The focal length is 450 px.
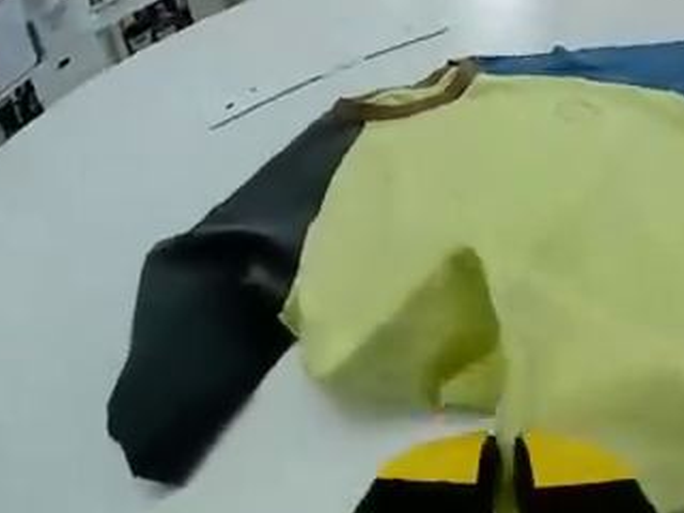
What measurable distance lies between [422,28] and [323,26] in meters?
0.16

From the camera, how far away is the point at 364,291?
0.754 ft

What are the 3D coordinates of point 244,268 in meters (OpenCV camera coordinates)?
(-0.056, 0.007, 0.251)

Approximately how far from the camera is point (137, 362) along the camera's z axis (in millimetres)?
221

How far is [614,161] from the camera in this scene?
0.25 m

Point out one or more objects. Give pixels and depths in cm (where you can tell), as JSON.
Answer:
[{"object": "yellow shirt", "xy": [618, 246], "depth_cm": 20.4}, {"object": "brown collar", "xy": [405, 97], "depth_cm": 35.6}, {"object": "dark grey sleeve", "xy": [212, 311], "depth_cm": 23.7}, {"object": "round white table", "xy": [30, 300]}]

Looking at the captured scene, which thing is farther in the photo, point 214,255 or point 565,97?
point 565,97

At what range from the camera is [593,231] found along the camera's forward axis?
8.47 inches

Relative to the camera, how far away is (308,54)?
1.672 feet

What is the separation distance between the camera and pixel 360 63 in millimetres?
454

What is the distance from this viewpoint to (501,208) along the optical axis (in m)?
0.24

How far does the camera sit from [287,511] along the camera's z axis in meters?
0.17

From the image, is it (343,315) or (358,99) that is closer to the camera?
(343,315)

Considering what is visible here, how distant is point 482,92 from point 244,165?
0.667ft

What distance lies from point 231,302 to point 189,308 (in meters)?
0.03

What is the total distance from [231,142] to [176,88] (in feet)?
0.81

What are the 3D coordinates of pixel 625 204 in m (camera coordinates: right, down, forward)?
(0.161, -0.031, 0.222)

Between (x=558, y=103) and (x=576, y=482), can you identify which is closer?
(x=576, y=482)
